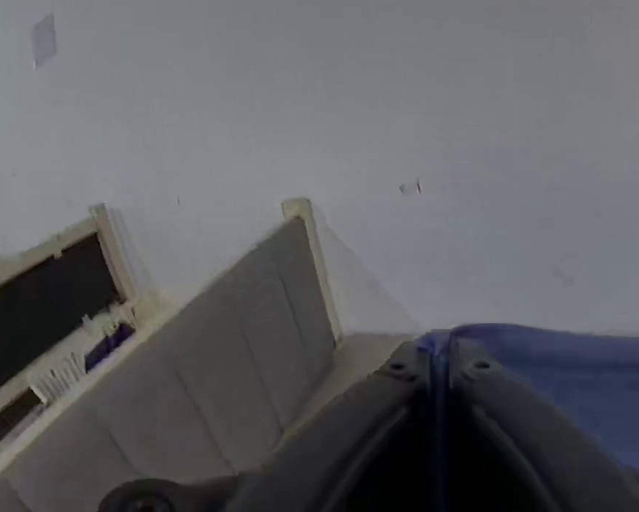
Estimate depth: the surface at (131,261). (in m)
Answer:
The surface at (131,261) sits about 1.484 meters away.
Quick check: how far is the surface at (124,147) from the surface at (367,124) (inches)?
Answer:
32.8 inches or so.
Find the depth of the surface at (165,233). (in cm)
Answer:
131.3 centimeters.
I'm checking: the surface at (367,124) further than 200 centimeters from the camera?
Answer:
No.
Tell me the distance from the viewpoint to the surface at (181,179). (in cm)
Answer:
It's 117.1 centimeters away.
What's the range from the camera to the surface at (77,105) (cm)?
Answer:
Looks like 128.4 centimeters.
